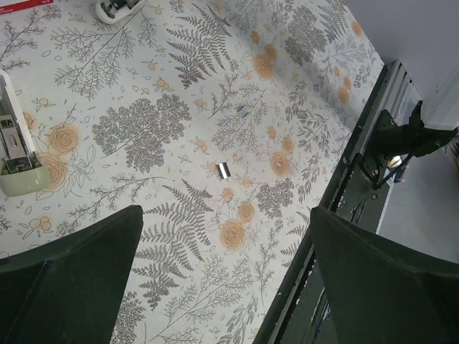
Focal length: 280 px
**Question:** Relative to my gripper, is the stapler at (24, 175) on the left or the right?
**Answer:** From what I can see, left.

